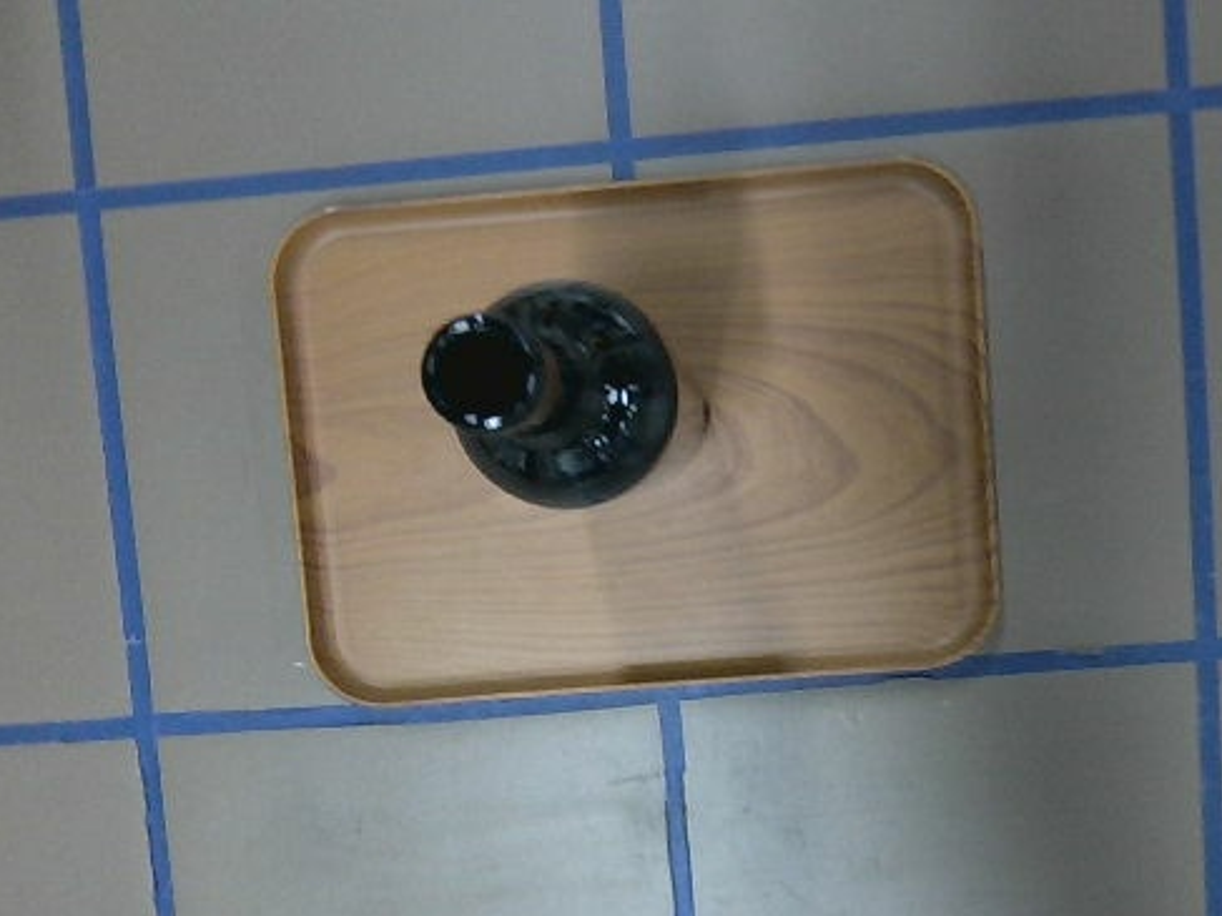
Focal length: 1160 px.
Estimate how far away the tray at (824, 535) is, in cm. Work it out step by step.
Actual size ≈ 31.0 cm
Edges: (292, 463), (987, 407)
Size in pixels = √((987 − 292)² + (463 − 407)²) = 697 px
Distance from the camera = focal length × actual size / size in pixels = 1160 × 31.0 / 697 = 51.6 cm
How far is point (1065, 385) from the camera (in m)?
0.51
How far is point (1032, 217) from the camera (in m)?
0.51
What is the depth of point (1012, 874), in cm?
52.7
